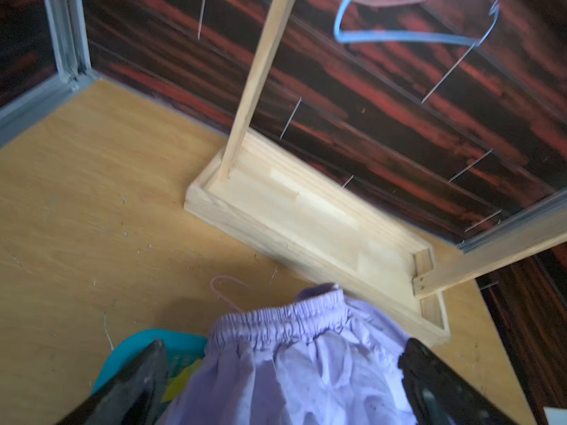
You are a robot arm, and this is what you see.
- depth margin pixel (x=48, y=267) over the elastic waistband at (x=280, y=316): 1.9 inches
- proximity winner pixel (x=6, y=258) vs pixel (x=136, y=110): Pixel (x=6, y=258)
- measured distance pixel (x=143, y=204) to the elastic waistband at (x=280, y=316): 11.5 inches
- pixel (x=322, y=314) vs pixel (x=199, y=278) nearer: Pixel (x=322, y=314)
- pixel (x=537, y=102) depth (from camera): 18.9 inches
- sensor-to-pixel (x=143, y=204) distance: 15.2 inches
